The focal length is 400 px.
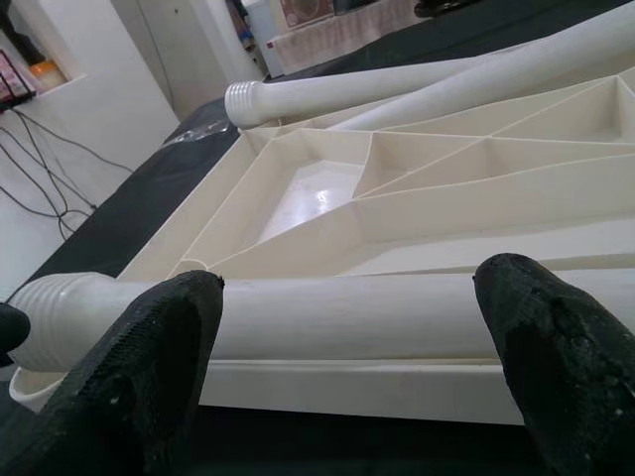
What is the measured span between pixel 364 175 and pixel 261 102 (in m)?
0.209

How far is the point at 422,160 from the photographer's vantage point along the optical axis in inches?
11.95

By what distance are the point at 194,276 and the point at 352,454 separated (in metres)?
0.122

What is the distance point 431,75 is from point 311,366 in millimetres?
313

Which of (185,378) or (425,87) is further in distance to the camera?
(425,87)

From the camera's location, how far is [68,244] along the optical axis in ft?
1.605

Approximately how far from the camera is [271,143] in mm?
409

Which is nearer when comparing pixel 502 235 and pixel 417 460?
pixel 417 460

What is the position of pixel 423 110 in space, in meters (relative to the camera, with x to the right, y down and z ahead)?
(0.089, -0.108, 0.347)

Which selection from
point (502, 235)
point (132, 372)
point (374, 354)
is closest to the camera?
point (132, 372)

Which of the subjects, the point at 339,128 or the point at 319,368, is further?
the point at 339,128

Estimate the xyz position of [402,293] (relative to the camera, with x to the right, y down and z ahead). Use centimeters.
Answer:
(3.0, 2.0, 14.8)

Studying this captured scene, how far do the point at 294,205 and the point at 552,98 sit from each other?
0.683 feet

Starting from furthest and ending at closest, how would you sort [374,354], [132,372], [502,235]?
[502,235] → [374,354] → [132,372]

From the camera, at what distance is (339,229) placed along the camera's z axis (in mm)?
256

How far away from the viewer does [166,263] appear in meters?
0.301

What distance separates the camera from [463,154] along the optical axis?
0.261 metres

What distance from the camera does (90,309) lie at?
0.633ft

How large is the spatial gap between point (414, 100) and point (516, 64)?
0.266ft

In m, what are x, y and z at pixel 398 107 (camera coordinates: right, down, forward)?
(0.070, -0.114, 0.358)

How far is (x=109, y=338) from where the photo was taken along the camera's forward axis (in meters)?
0.066

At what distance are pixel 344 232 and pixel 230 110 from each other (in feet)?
0.864

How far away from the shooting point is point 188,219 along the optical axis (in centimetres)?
33.9
